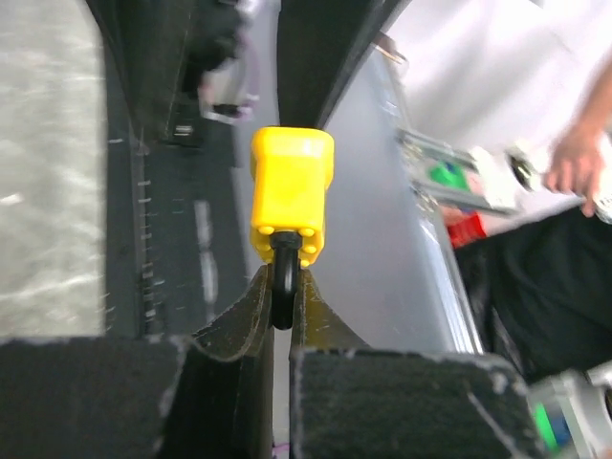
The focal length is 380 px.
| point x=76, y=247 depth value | 347 mm. |
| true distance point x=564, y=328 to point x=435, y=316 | 352 mm. |
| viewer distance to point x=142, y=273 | 375 mm. |
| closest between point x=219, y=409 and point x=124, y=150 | Point x=219, y=409. |
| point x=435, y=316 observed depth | 635 mm. |
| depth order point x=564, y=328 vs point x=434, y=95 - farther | Point x=434, y=95. |
